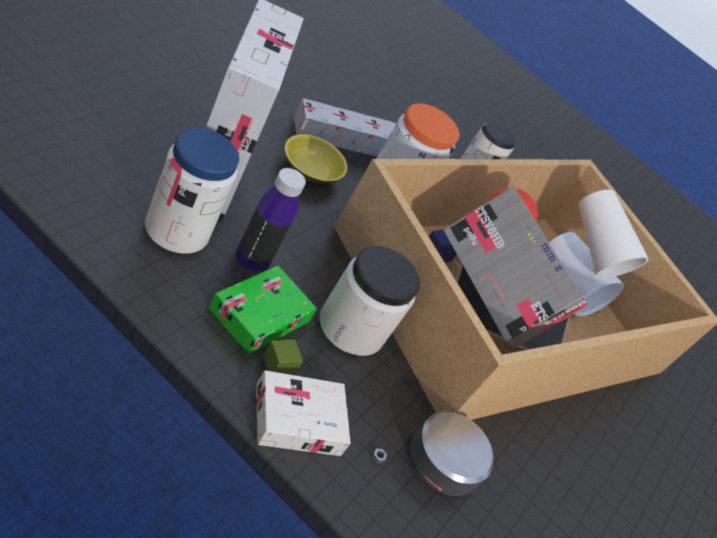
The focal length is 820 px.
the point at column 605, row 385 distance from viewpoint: 107 centimeters.
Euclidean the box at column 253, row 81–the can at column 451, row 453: 43 centimeters.
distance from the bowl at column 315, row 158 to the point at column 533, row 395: 43 centimeters.
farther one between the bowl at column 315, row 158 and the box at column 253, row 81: The bowl.
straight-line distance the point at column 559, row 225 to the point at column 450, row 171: 28 centimeters.
